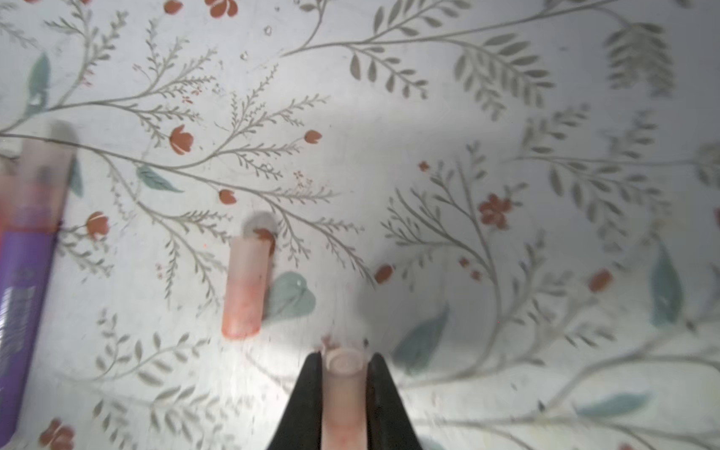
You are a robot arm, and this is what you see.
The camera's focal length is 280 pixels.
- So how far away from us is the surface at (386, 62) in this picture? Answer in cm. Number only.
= 11.5
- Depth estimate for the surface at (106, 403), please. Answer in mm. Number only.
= 127
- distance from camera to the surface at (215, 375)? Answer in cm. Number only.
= 12.4
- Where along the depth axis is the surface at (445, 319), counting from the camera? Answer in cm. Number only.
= 12.0
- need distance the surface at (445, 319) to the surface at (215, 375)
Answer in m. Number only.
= 0.101
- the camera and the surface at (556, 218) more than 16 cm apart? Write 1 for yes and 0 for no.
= 0
